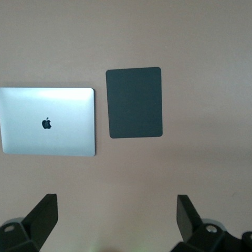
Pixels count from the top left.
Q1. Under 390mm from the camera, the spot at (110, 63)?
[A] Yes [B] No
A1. B

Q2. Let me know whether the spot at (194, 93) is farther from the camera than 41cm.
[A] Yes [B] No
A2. A

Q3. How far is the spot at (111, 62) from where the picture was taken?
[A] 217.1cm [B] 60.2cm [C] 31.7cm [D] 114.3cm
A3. B

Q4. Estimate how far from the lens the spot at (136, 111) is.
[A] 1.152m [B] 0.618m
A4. B

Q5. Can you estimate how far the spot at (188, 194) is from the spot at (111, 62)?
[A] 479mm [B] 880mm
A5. A

